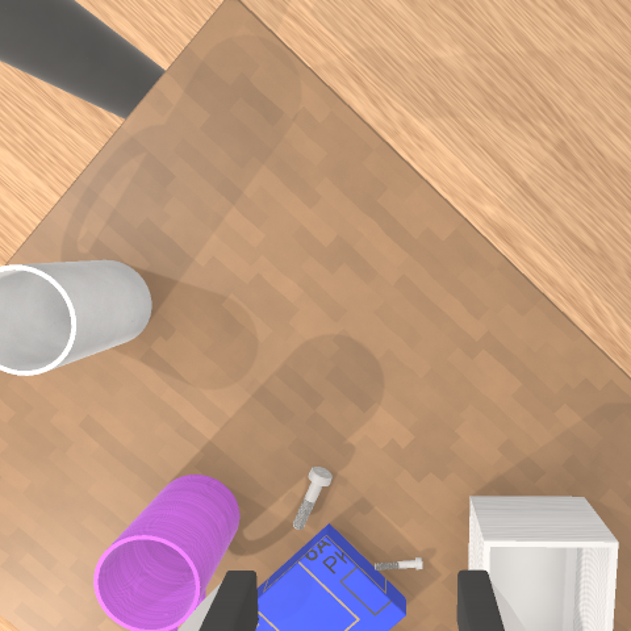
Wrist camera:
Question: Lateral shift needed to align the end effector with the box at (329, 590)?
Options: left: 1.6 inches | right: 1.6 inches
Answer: left: 1.6 inches

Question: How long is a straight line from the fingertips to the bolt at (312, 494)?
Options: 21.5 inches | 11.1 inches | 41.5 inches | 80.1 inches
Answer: 11.1 inches

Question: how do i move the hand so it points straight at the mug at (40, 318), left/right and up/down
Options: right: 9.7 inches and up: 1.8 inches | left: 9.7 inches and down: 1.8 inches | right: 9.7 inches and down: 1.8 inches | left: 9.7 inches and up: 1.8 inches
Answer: left: 9.7 inches and up: 1.8 inches

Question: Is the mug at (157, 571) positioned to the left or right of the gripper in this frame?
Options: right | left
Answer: left

